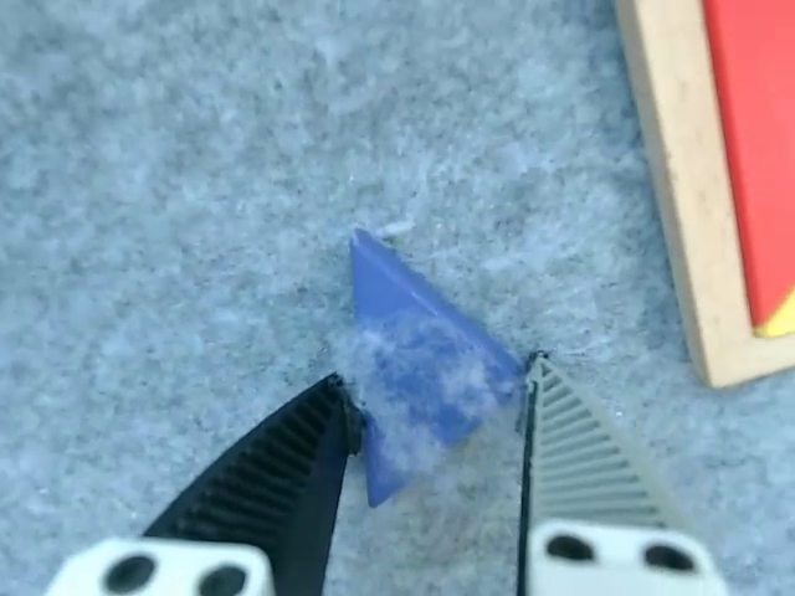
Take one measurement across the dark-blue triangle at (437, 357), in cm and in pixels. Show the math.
True size ≈ 3.1 cm
Edges: (352, 369), (507, 348)
Size in the image = √((507 − 352)² + (369 − 348)²) = 156 px
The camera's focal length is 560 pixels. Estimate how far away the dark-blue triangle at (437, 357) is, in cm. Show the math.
Distance from the camera = focal length × true size / size in the image = 560 × 3.1 / 156 = 11.1 cm
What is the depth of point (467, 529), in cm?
13.5
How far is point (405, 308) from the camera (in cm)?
10.3
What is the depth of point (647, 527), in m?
0.078
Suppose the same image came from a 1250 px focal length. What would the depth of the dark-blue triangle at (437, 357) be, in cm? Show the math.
Distance from the camera = focal length × true size / size in the image = 1250 × 3.1 / 156 = 24.8 cm
